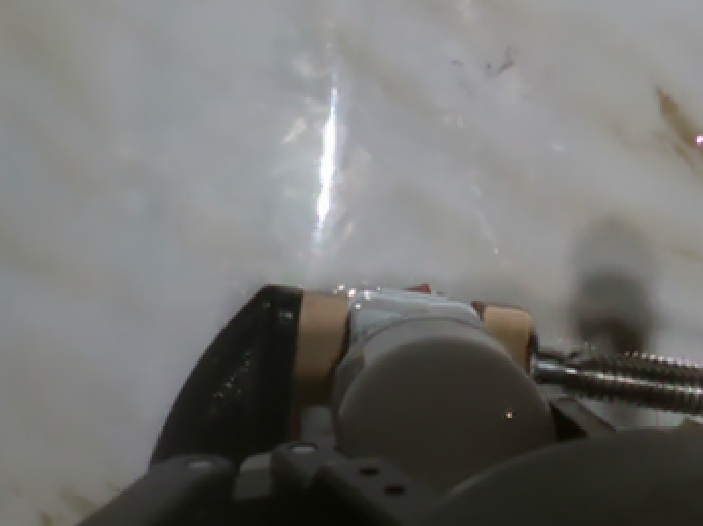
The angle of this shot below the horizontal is 86 deg.
